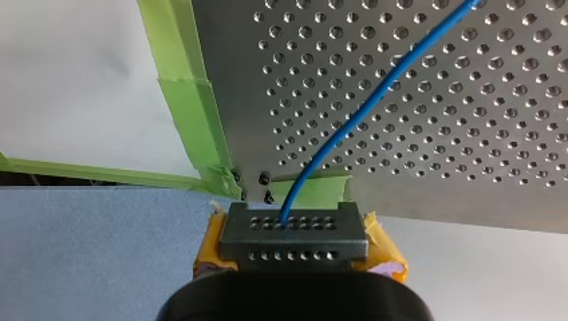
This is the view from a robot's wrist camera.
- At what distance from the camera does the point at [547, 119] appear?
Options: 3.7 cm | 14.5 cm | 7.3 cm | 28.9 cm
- 28.9 cm
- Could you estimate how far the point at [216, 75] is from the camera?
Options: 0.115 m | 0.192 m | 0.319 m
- 0.319 m
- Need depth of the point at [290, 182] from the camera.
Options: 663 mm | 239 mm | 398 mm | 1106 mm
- 398 mm
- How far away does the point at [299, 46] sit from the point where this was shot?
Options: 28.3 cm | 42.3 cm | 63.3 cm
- 28.3 cm
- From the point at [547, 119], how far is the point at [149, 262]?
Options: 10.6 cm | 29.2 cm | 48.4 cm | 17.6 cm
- 48.4 cm
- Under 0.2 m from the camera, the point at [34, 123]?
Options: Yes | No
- No
